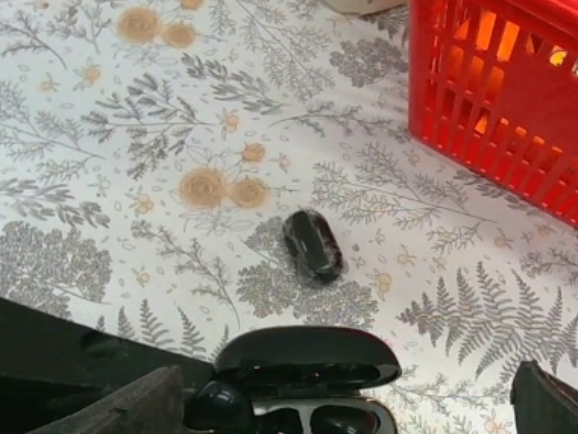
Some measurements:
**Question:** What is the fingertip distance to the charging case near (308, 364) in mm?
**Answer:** 17 millimetres.

